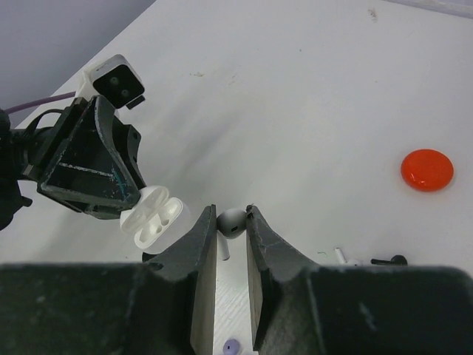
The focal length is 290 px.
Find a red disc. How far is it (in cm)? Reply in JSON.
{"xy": [426, 169], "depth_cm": 30.6}
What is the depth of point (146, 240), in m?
0.22
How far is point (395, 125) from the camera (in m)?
0.36
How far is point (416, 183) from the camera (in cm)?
30.6
